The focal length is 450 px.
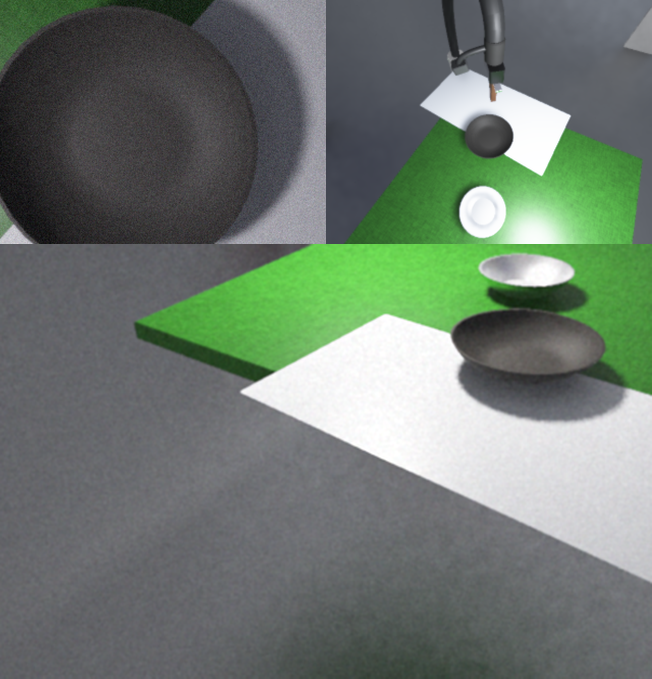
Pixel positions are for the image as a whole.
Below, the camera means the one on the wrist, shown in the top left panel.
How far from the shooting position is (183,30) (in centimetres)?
29.4

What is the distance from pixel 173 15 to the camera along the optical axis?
1.081ft

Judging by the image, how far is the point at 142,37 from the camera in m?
0.311

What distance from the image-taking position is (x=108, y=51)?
1.051ft

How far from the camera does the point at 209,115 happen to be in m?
0.323

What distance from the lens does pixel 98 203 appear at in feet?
1.119

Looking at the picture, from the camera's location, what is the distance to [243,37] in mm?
328

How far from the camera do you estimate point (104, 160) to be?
338 mm

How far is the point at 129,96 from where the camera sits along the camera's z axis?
332 millimetres
